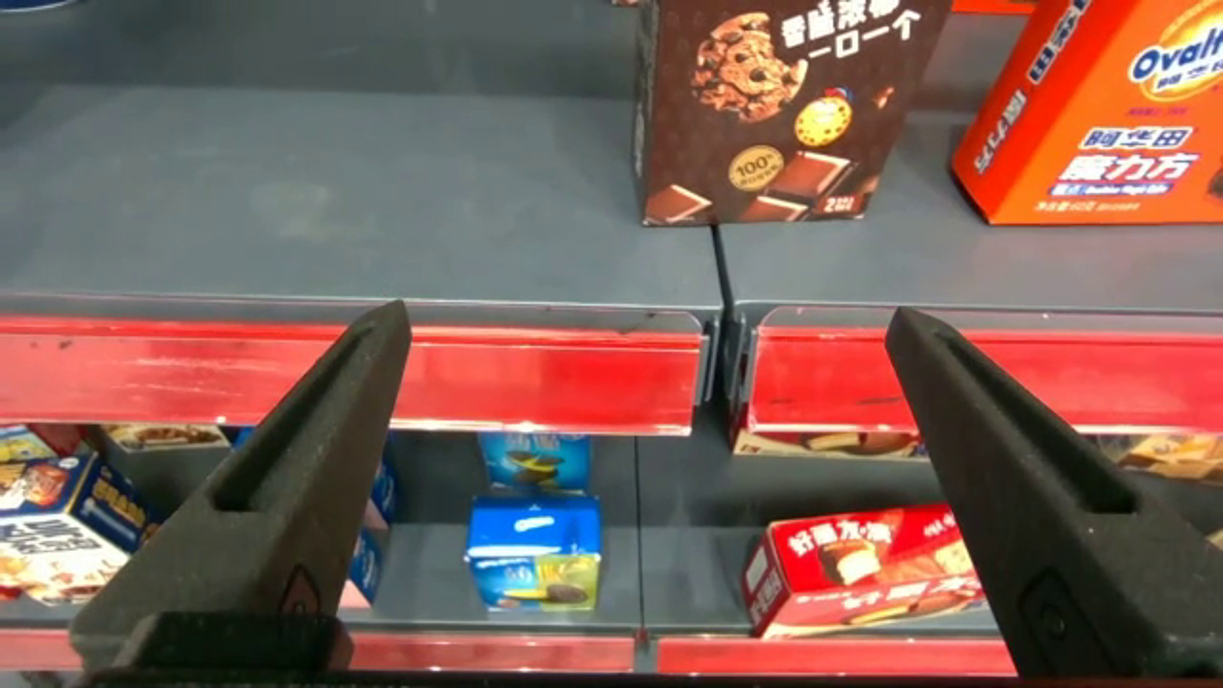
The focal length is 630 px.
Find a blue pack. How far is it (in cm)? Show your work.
Pixel: (532, 534)
Edge pixels: (467, 554), (600, 554)
Size in pixels = 600 - 467 = 133 px
Physical size ≈ 10.0 cm
Distance from the camera = focal length * physical size / size in pixels = 630 * 10.0 / 133 = 47.4 cm
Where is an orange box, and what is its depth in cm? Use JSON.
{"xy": [1094, 142], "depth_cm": 22.2}
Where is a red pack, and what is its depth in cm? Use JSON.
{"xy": [872, 566], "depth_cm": 47.5}
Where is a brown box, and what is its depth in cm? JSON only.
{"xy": [778, 79], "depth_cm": 20.5}
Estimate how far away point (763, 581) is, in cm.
51.7
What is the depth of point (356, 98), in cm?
30.7
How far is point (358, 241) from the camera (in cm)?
24.1
